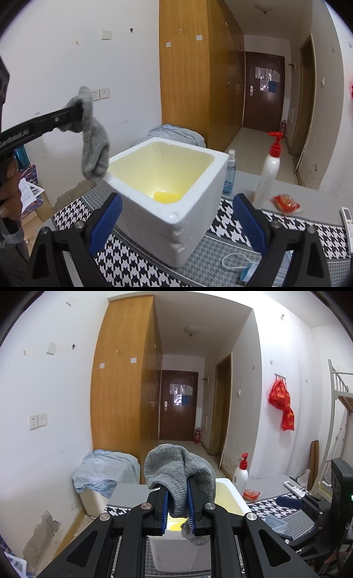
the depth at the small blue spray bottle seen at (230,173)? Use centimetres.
34.7 centimeters
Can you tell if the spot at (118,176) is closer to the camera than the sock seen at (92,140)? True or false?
false
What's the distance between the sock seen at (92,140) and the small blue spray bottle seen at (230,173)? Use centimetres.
31.8 centimeters
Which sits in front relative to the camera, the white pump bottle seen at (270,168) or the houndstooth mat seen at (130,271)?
the houndstooth mat
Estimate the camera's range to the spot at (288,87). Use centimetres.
248.9 centimeters
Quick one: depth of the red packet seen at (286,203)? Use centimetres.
27.3 centimeters
